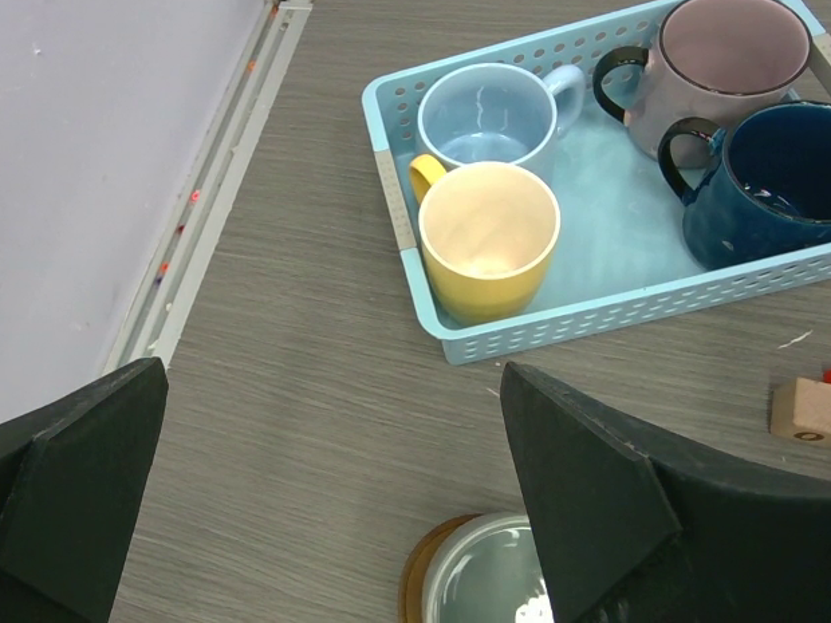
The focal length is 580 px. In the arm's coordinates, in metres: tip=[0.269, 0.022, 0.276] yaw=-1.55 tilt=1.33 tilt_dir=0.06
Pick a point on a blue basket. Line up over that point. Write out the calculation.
Blue basket: pixel (631, 310)
Where the gripper would land: (404, 503)
Offset right in the image ≈ 0.148 m
Offset up in the image ≈ 0.102 m
Image right, in the arm's axes = (cos(yaw), sin(yaw)) = (cos(-1.55), sin(-1.55)) = (0.021, -1.000)
Image up, in the arm's axes = (-sin(yaw), cos(yaw)) = (1.000, 0.021)
Move = offset right * image right + offset up * image up = 0.148 * (0.021, -1.000) + 0.102 * (1.000, 0.021) = (0.105, -0.146) m
New position = tip + move = (0.269, 0.022) + (0.105, -0.146) = (0.374, -0.124) m
Distance to move = sqrt(0.105^2 + (-0.146)^2) = 0.180 m
Lined up before moving (within 0.02 m)? 0.180 >= 0.02, so no
